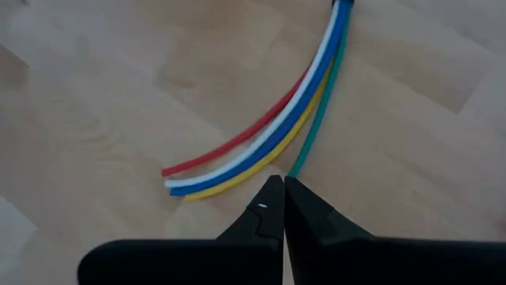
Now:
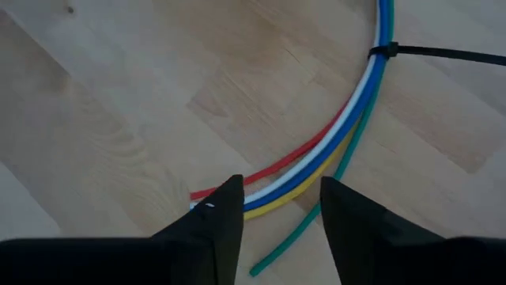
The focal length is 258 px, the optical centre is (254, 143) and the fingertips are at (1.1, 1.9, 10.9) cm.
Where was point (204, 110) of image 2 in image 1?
[171, 84]
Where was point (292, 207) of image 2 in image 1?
[270, 170]
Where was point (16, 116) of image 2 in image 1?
out of view
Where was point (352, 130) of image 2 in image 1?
[323, 83]
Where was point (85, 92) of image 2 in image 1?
[47, 83]
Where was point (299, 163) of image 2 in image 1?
[271, 124]
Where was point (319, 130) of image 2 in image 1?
[290, 88]
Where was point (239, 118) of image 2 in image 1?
[207, 87]
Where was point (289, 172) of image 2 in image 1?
[261, 137]
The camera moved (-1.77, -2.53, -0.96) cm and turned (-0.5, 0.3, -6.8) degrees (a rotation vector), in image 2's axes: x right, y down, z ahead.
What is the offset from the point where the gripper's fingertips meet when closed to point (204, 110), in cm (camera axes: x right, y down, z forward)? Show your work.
In image 1: (171, 84)
Lens distortion: small
Without the rotation = (171, 84) rotated by (0.5, -0.3, 6.8) degrees = (177, 72)
Disparity in y = 72 - 110 = -38 px
Pixels from centre = 72 - 143 = -71 px
Depth = (focal length · move down - pixels from centre · move ahead) / disparity = (258 · (-2.53) - (-71) · (-0.96)) / (-38) = (-652.74 - 68.16) / (-38) = -720.9 / (-38) = 19.0 cm
Right of the camera = (x - centre x) · depth / focal length = (204 - 254) · 19.0 / 258 = -3.7 cm
Down from the camera = (y - centre y) · depth / focal length = (110 - 143) · 19.0 / 258 = -2.4 cm
From the fingertips = (right, down, depth) - fingertips = (-3.7, -2.4, 19.0) - (1.1, 1.9, 10.9) = (-4.8, -4.3, 8.1) cm
Is that point where the fingertips would close? no
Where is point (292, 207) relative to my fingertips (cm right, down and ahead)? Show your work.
In image 1: (270, 170)
Lens distortion: small
Without the rotation = (270, 170) rotated by (0.5, -0.3, 6.8) degrees = (265, 169)
Disparity in y = 169 - 207 = -38 px
Pixels from centre = 169 - 143 = 26 px
Depth = (focal length · move down - pixels from centre · move ahead) / disparity = (258 · (-2.53) - 26 · (-0.96)) / (-38) = (-652.74 - (-24.96)) / (-38) = -627.78 / (-38) = 16.5 cm
Right of the camera = (x - centre x) · depth / focal length = (292 - 254) · 16.5 / 258 = 2.4 cm
Down from the camera = (y - centre y) · depth / focal length = (207 - 143) · 16.5 / 258 = 4.1 cm
From the fingertips = (right, down, depth) - fingertips = (2.4, 4.1, 16.5) - (1.1, 1.9, 10.9) = (1.3, 2.2, 5.6) cm
Is that point where the fingertips would close? no
